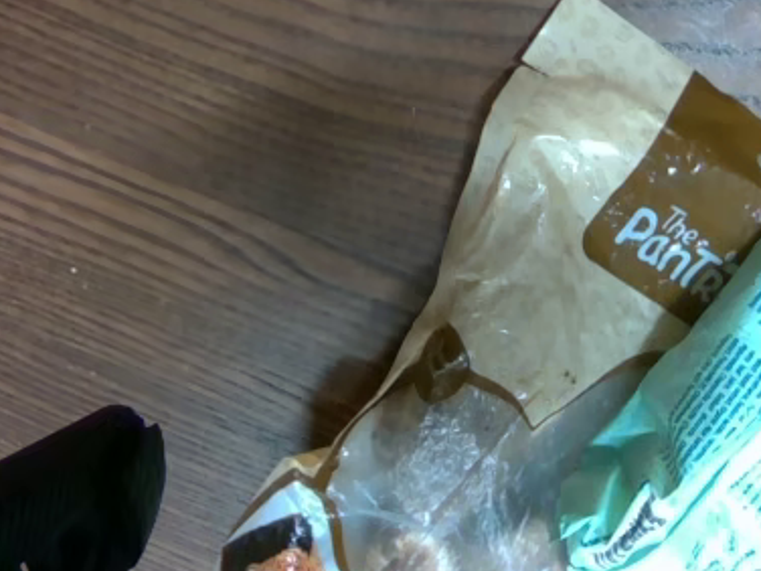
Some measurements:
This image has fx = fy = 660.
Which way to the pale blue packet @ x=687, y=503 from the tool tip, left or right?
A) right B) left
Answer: A)
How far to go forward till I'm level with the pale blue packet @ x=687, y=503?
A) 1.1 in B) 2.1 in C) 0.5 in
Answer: B)
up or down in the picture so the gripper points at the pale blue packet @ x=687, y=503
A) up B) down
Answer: B)
